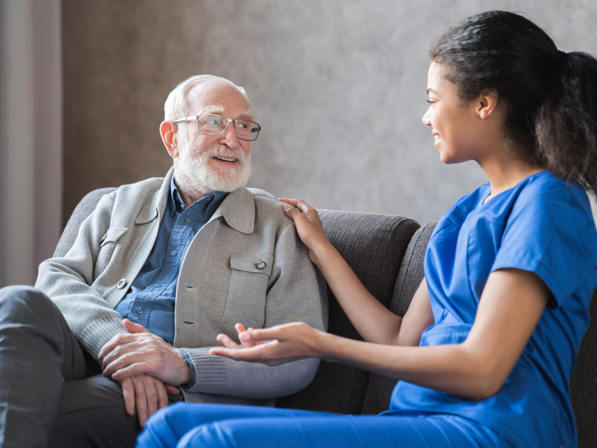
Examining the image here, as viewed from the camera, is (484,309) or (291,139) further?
(291,139)

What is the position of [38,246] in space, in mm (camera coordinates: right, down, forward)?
(-1487, 131, 3259)

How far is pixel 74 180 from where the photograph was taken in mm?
3584

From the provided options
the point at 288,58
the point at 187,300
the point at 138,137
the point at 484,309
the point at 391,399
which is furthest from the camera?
the point at 138,137

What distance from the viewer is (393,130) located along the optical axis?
247 centimetres

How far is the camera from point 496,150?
1.16 meters

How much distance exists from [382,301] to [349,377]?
0.74ft

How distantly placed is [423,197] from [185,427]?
166 cm

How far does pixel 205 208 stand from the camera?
174 cm

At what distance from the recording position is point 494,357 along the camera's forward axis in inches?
36.2

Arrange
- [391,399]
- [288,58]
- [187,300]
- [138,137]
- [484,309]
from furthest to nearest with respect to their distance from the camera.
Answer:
1. [138,137]
2. [288,58]
3. [187,300]
4. [391,399]
5. [484,309]

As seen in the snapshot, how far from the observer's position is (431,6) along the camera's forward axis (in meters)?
2.34

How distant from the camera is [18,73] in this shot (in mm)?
2978

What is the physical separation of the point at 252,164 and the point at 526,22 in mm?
1933

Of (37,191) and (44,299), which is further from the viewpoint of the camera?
(37,191)

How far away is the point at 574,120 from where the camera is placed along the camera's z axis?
105cm

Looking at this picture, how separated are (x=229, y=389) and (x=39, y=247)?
2328 mm

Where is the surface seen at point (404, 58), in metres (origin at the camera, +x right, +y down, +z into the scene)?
(0.45, -0.70, 2.43)

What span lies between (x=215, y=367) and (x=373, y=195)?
54.9 inches

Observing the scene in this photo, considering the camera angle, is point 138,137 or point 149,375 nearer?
point 149,375

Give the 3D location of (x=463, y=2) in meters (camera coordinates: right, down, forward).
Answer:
(0.65, -0.87, 2.25)

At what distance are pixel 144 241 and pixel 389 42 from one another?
1414 mm

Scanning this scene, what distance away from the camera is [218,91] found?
1.79 m
